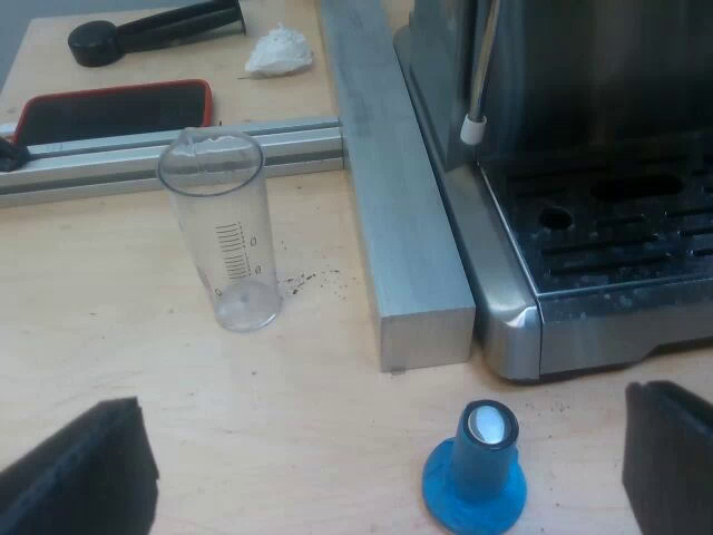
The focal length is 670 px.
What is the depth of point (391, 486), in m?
0.341
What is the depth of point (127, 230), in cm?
46.8
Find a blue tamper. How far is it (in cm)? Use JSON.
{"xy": [476, 468], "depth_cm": 29.4}
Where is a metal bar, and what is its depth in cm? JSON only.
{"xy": [396, 190], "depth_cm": 41.4}
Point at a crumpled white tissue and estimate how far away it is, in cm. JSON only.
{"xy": [279, 50], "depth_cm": 57.7}
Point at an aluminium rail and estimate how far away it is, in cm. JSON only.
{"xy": [100, 164], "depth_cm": 47.3}
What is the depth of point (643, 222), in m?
0.384
